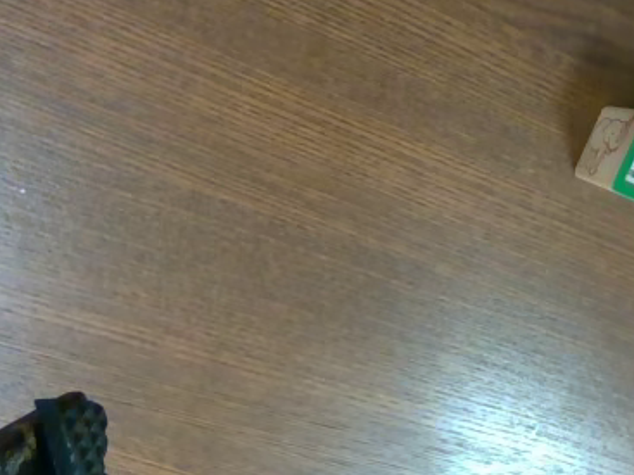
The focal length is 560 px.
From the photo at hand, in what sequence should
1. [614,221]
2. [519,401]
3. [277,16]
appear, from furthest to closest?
1. [519,401]
2. [614,221]
3. [277,16]

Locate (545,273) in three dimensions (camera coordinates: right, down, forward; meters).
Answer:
(0.097, 0.016, 0.230)

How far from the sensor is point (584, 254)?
0.227 metres

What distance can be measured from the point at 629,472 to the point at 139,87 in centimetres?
27.8

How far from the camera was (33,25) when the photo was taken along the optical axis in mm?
204

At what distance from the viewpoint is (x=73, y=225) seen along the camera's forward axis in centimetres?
22.4

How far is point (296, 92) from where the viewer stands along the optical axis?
0.689ft

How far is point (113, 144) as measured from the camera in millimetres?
216

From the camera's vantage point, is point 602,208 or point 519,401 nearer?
point 602,208

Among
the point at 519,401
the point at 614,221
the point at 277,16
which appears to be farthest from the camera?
the point at 519,401

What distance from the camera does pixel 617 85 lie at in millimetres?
208

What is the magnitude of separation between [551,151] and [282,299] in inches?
4.90

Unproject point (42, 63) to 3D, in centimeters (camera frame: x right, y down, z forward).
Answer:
(-9.6, -6.2, 20.8)

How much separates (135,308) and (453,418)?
0.474 ft

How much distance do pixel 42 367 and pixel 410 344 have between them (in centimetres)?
15.1

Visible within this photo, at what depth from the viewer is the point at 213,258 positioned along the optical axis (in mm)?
228

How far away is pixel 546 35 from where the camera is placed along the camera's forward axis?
203 millimetres

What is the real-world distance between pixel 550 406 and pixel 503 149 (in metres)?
0.122

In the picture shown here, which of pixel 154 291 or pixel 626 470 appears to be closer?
pixel 154 291

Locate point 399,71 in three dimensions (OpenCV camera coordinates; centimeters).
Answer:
(3.2, -6.2, 20.8)

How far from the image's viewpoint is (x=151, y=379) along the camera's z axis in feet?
0.797

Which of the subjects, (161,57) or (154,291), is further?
(154,291)

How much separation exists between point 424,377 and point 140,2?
184 millimetres
